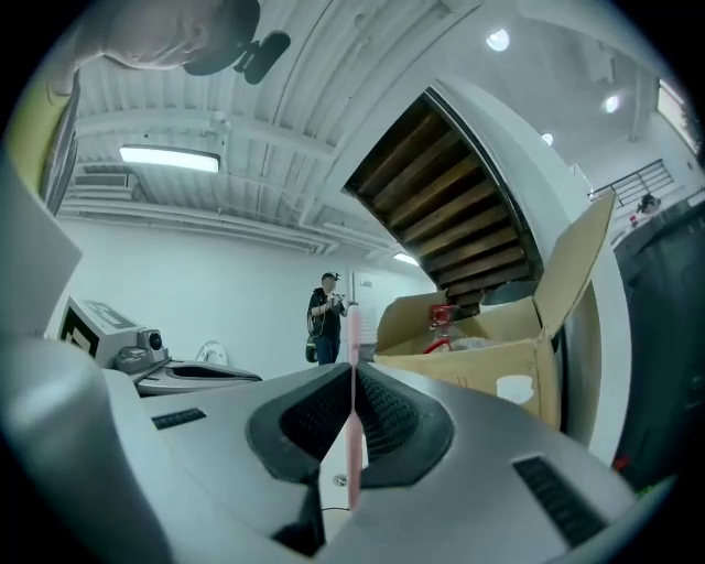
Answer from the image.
The z-distance from the camera to the spot at [249, 358] is 1.96 m.
The spot at [325, 127] has a depth from the camera of 1.24 m.
The spot at [249, 358] and the spot at [409, 323] are 2.29 m apart.
The distance between the lens and the spot at [228, 149] is 1.25 m.
The distance separating the spot at [268, 133] and the spot at [228, 149] is roughly 0.63 m.
The spot at [347, 237] lies at a distance from the spot at [356, 180] of about 0.97 m.
The spot at [409, 323] and the spot at [356, 180] differ in depth, and the closer of them is the spot at [409, 323].
